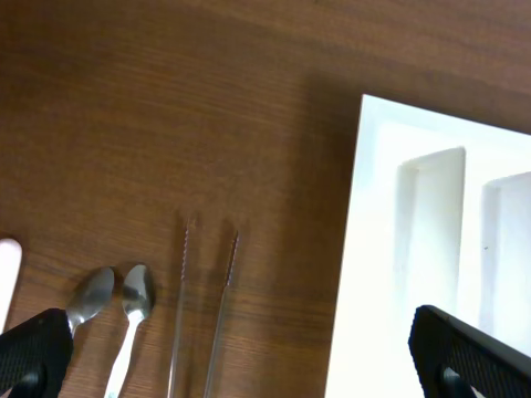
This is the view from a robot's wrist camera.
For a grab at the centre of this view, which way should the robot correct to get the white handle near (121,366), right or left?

left

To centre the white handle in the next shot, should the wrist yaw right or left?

left

